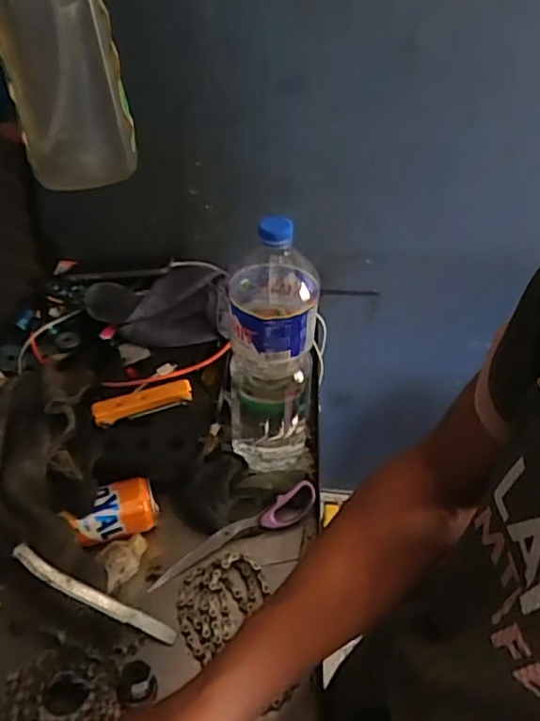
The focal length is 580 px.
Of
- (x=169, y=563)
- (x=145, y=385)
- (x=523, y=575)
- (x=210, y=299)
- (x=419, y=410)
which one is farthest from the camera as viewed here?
(x=419, y=410)

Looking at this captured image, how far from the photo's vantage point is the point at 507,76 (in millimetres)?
753

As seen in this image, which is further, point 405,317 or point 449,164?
point 405,317

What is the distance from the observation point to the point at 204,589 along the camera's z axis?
577mm

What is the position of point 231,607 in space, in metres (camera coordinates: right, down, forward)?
(-0.037, 0.243, 0.567)

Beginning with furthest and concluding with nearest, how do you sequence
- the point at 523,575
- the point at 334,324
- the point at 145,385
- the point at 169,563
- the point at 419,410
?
the point at 419,410 → the point at 334,324 → the point at 145,385 → the point at 169,563 → the point at 523,575

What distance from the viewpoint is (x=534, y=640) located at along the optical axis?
0.248m

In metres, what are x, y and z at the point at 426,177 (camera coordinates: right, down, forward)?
(0.225, -0.262, 0.826)

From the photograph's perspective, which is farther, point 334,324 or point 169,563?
point 334,324

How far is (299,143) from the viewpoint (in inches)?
30.28

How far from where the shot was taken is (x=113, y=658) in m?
0.529

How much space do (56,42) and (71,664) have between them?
1.578 ft

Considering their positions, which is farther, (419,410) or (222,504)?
(419,410)

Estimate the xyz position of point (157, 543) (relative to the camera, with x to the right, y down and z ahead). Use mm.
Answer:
(-121, 196, 618)

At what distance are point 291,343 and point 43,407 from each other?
269mm

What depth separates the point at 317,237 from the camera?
33.38 inches

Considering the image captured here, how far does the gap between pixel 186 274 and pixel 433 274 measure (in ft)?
1.253

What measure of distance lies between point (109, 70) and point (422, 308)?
0.742 m

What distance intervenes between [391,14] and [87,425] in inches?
23.36

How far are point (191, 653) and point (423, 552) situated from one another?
255mm

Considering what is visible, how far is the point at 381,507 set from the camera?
0.427 meters

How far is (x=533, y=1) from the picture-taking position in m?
0.721

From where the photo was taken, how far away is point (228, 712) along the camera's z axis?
370 millimetres
